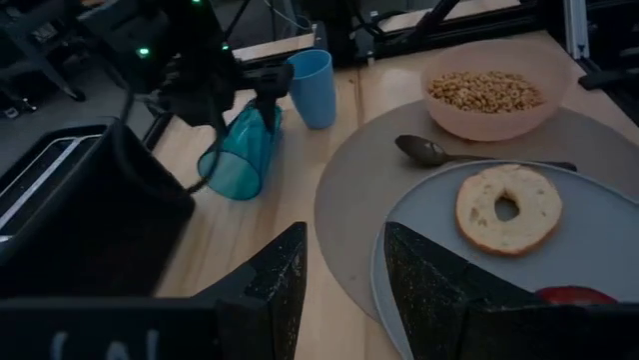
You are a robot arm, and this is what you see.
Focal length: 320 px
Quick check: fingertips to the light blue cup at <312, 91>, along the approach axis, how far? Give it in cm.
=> 38 cm
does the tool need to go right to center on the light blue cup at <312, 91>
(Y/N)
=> N
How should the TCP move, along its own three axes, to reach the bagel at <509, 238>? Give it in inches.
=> 7 in right, 4 in down, 7 in forward
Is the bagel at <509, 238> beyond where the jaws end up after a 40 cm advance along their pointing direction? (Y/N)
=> N
